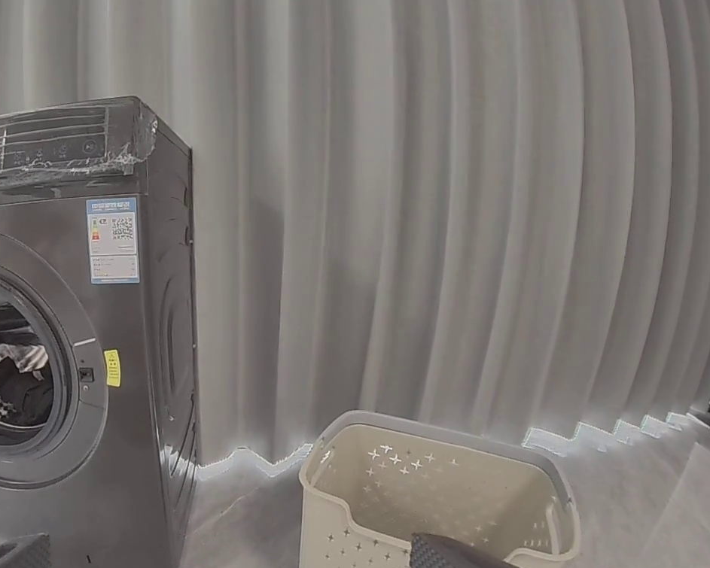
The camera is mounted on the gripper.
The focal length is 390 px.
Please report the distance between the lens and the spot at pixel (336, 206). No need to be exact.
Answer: Roughly 99cm
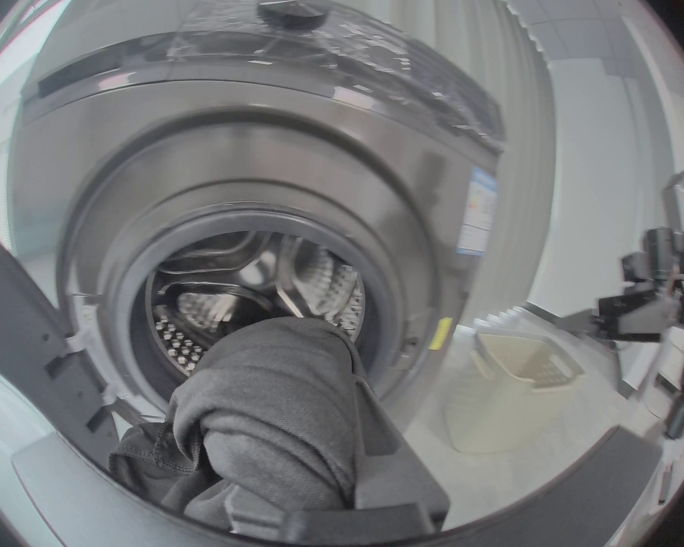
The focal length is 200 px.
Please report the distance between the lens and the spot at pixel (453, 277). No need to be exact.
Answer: Roughly 25cm
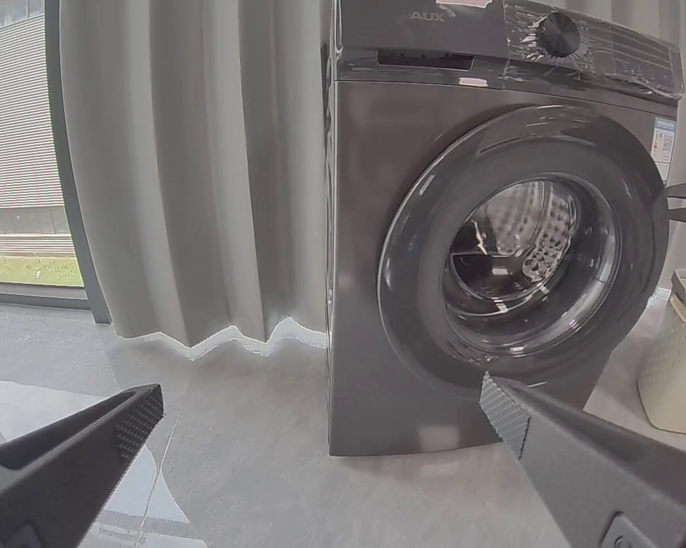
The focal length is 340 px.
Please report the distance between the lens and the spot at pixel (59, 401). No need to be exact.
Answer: Roughly 71cm
